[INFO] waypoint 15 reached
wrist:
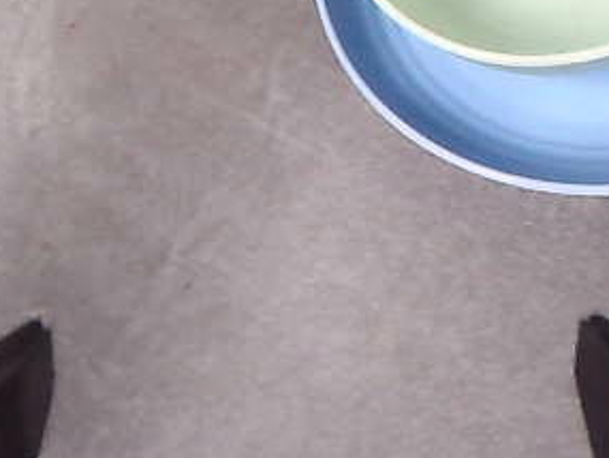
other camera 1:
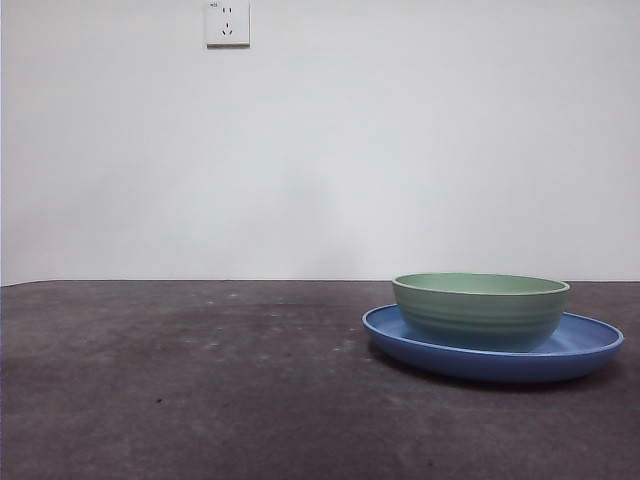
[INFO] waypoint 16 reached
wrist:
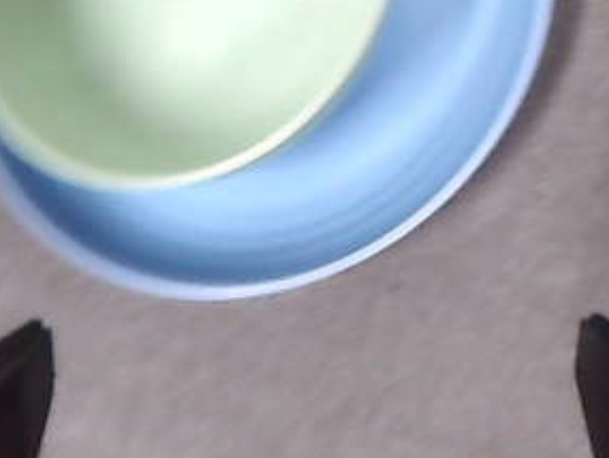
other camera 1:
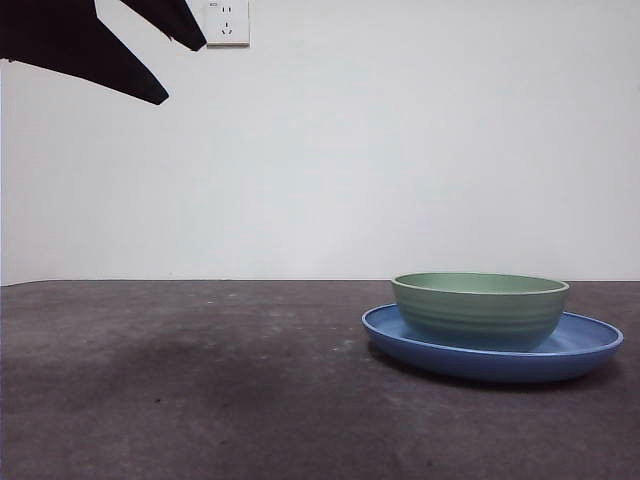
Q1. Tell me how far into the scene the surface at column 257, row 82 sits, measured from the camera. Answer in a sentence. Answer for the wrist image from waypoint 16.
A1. The surface at column 257, row 82 sits 32.7 centimeters from the camera.

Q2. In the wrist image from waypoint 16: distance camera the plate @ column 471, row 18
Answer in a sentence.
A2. Seen from the camera, the plate @ column 471, row 18 lies at a depth of 31.2 centimeters.

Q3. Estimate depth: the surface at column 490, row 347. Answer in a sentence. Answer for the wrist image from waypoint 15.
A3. The distance between the lens and the surface at column 490, row 347 is 31.3 centimeters.

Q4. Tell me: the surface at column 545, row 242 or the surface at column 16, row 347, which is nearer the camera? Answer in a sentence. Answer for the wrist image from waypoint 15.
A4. When the surface at column 545, row 242 and the surface at column 16, row 347 are compared by distance to the camera, the closer is the surface at column 16, row 347.

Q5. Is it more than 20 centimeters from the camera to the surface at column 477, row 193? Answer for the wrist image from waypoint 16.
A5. Yes

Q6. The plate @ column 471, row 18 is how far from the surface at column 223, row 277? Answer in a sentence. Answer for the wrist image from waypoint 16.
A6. The estimated distance from the plate @ column 471, row 18 to the surface at column 223, row 277 is 11.7 centimeters.

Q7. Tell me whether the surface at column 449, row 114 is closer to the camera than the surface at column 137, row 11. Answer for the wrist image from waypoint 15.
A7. Yes

